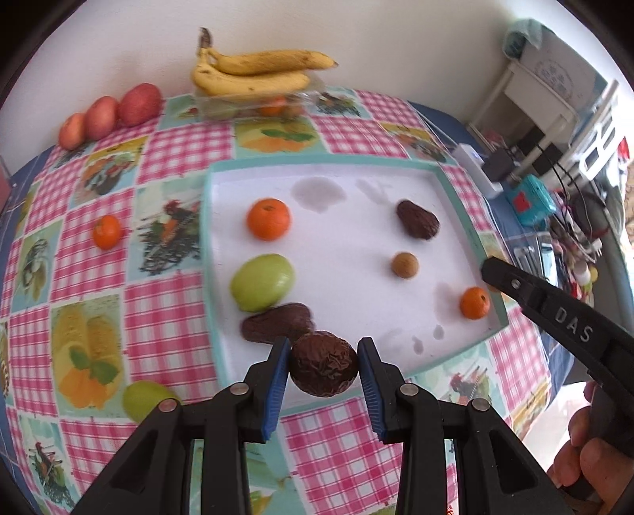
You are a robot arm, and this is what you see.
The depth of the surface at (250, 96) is 23.5 cm.
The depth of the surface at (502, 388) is 21.4 cm.
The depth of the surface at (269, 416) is 6.8 cm.
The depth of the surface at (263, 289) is 16.7 cm.
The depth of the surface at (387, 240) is 24.6 cm.
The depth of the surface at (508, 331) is 24.7 cm.
